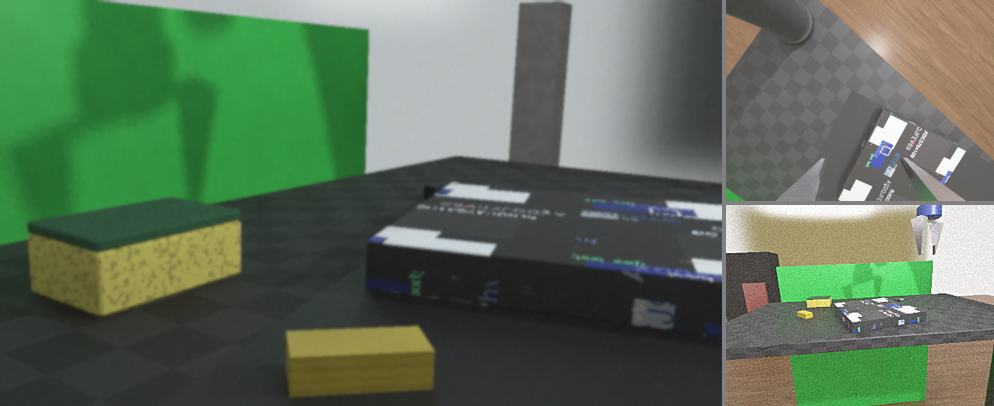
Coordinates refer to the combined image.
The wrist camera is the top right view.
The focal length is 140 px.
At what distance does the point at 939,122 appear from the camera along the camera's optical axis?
1.169 feet

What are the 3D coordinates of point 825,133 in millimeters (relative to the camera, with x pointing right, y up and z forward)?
(-87, -83, 360)

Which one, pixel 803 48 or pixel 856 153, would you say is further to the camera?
pixel 856 153

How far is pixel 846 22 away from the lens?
3.706ft

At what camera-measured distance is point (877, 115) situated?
0.348 meters

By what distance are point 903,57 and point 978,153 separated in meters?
0.940

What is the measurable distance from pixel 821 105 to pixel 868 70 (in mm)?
139

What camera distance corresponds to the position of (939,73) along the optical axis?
1194 millimetres

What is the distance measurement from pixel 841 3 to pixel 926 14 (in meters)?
0.662

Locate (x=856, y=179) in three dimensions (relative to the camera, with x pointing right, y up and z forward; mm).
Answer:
(-8, -190, 348)

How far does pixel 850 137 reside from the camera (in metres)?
0.362

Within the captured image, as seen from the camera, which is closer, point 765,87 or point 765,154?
point 765,87

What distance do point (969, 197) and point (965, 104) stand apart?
106.4cm

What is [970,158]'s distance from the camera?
1.220ft

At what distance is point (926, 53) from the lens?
3.833 feet

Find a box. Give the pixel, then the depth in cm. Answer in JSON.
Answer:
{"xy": [884, 164], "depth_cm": 34.3}

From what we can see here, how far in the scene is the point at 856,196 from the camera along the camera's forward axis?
0.356 m

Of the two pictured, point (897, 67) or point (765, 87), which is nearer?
point (765, 87)
